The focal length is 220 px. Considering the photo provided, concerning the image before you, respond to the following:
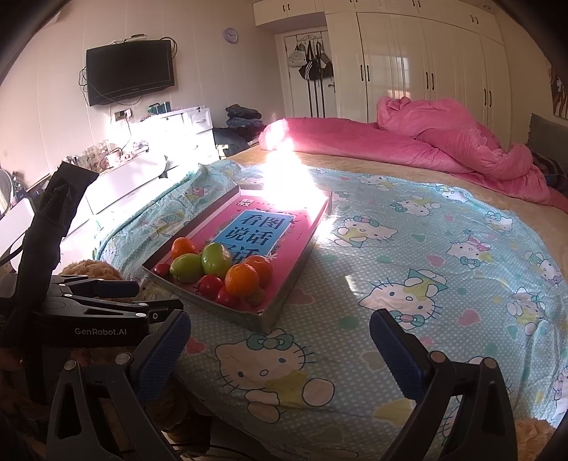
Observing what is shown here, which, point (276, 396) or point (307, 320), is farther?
point (307, 320)

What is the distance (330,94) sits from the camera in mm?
2601

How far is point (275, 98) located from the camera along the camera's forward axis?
273.5cm

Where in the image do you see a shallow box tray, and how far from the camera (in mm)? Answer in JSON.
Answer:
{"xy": [264, 320], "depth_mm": 215}

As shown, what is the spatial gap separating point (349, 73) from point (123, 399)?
2917 millimetres

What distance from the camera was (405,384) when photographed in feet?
0.206

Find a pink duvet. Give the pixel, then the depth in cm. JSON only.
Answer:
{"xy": [443, 156], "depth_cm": 58.2}

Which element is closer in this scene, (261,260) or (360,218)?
(261,260)

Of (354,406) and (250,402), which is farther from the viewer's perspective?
(250,402)

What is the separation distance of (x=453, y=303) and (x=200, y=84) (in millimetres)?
2367

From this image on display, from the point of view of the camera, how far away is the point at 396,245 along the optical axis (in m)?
0.318

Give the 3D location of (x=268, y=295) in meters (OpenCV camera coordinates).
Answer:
(-0.015, 0.057, 0.258)

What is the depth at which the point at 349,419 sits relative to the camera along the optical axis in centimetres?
14.0

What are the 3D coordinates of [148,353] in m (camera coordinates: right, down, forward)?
(-0.052, 0.041, 0.066)

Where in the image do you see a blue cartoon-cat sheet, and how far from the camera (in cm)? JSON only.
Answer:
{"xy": [425, 270], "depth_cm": 26.8}

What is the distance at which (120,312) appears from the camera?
4.08 inches

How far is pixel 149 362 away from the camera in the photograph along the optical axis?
0.063 meters

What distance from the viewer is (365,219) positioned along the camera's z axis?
0.389 meters

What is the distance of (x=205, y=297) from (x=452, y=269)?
360mm

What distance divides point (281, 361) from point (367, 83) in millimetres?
2814

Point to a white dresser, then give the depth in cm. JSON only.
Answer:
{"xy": [142, 170], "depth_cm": 107.1}
